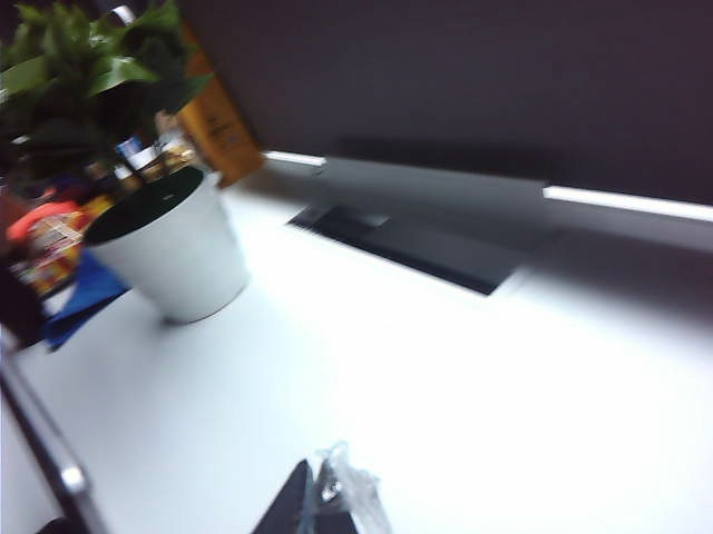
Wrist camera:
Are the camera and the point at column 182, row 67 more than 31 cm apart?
Yes
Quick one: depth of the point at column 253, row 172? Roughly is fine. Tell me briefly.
About 98 cm from the camera.
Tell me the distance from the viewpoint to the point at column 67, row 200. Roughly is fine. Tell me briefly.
Estimated at 100 cm.
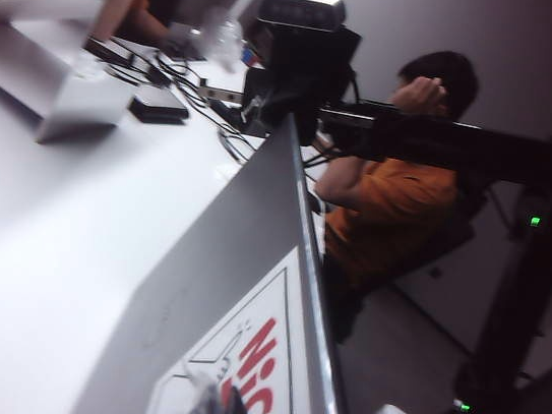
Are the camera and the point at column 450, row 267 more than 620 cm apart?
No
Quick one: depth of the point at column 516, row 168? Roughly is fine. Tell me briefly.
About 50 cm from the camera.
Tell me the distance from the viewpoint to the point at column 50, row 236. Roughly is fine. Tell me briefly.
Estimated at 43 cm.
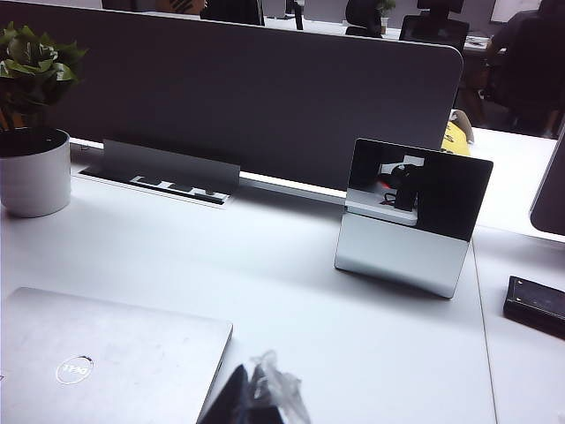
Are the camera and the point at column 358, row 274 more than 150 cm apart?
No
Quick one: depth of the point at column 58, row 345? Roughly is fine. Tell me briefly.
About 51 cm from the camera.
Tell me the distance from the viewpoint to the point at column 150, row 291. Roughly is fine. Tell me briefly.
Estimated at 63 cm.
